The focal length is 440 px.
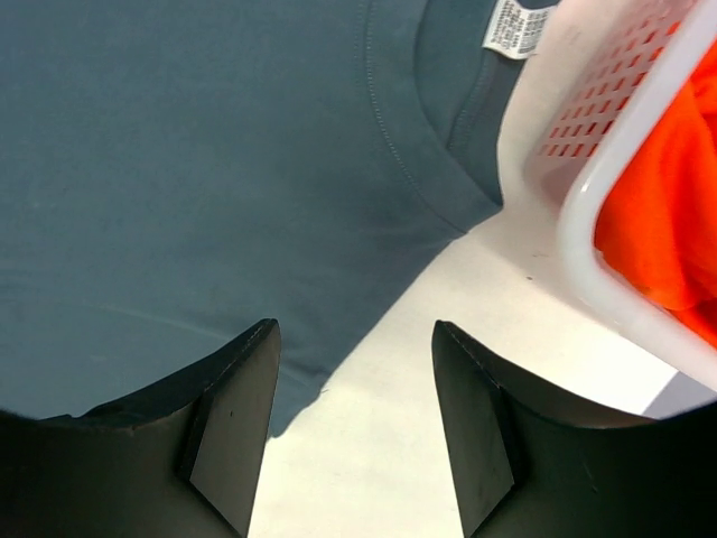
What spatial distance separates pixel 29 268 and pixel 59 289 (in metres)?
0.017

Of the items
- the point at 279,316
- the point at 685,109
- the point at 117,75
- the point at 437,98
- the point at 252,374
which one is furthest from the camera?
the point at 279,316

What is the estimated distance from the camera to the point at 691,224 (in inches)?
6.69

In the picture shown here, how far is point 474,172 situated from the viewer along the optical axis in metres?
0.252

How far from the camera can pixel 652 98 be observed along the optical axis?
146mm

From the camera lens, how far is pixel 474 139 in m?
0.245

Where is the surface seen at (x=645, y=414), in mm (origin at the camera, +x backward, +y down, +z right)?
(-355, 120, 237)

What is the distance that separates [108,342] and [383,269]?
0.163 m

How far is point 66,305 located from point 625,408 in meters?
0.400

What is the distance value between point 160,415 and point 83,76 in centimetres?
19.3

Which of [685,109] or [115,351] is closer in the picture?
[685,109]

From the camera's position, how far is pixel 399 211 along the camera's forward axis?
0.814 feet

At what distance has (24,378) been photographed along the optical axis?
0.246m

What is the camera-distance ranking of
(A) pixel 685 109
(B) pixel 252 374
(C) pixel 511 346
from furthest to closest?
(C) pixel 511 346
(A) pixel 685 109
(B) pixel 252 374

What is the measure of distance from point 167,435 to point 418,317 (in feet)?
0.748

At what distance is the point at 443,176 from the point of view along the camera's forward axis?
0.247 metres

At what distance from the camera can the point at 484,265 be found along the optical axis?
0.277 meters

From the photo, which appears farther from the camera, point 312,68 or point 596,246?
point 312,68

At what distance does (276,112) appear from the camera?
221 mm

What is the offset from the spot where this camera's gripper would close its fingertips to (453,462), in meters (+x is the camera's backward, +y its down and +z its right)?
(0.031, 0.032, 0.026)

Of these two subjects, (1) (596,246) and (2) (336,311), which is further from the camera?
(2) (336,311)

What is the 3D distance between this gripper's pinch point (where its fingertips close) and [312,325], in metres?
0.122

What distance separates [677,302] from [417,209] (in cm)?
12.9

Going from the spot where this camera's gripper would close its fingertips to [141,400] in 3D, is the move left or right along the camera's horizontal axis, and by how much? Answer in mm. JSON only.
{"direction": "left", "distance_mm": 39}

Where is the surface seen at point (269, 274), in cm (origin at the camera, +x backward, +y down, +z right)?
(-25.1, 0.4, -4.8)

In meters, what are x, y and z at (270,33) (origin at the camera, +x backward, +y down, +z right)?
(-0.208, -0.111, -0.040)

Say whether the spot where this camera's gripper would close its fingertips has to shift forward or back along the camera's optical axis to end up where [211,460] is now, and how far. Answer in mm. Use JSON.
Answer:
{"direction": "back", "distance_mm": 67}
